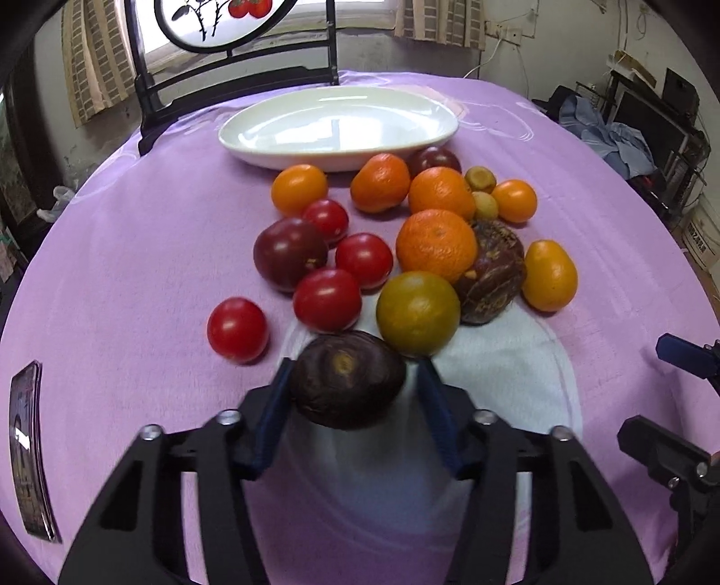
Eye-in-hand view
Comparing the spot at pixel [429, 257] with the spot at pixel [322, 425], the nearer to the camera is the spot at pixel [322, 425].
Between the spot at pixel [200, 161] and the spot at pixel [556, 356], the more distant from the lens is the spot at pixel [200, 161].
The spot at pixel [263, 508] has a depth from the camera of 9 cm.
